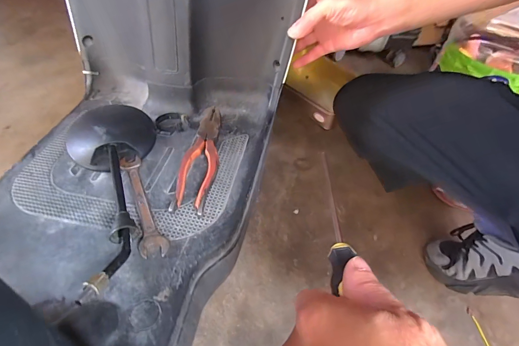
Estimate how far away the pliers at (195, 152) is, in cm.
38.7
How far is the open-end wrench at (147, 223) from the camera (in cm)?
32.9
